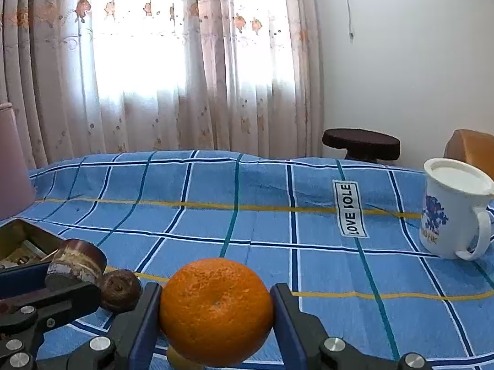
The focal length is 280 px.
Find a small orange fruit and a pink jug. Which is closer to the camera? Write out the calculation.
Small orange fruit: at (215, 303), depth ~ 9.8 cm
Pink jug: at (1, 190), depth ~ 41.5 cm
Depths: 9.8 < 41.5
Closer: small orange fruit
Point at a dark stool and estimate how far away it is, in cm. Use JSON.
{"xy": [370, 146], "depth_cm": 165.3}
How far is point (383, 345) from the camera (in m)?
0.162
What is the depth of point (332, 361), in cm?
6.8
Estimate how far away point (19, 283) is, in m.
0.143
